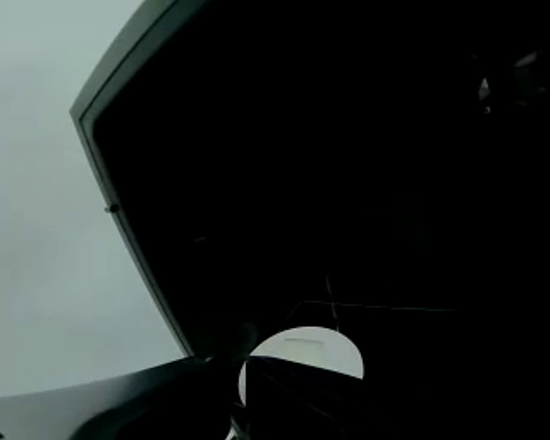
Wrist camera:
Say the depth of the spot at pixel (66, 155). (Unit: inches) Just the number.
16.6
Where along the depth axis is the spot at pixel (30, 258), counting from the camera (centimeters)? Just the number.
34.9
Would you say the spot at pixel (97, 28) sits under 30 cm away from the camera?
no
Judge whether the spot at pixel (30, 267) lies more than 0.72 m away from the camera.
no
